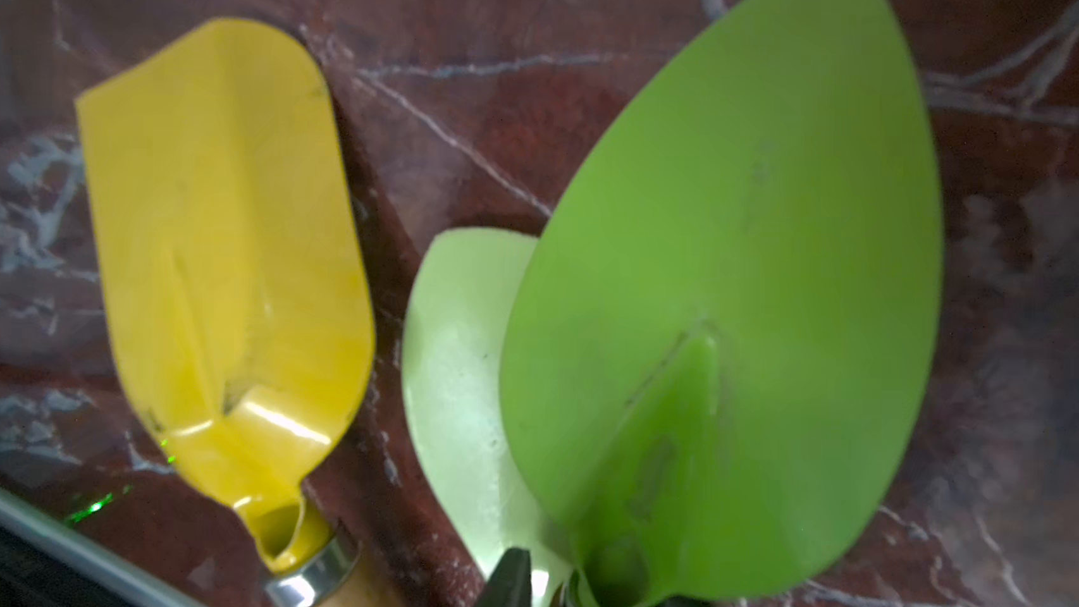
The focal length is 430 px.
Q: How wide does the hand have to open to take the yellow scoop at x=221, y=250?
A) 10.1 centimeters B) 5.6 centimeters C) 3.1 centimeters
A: B
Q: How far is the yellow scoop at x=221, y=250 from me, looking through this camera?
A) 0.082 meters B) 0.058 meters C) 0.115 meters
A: A
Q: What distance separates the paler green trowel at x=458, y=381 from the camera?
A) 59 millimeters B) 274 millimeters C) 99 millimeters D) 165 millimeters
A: C
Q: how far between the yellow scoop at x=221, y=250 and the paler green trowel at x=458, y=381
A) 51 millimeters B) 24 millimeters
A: A
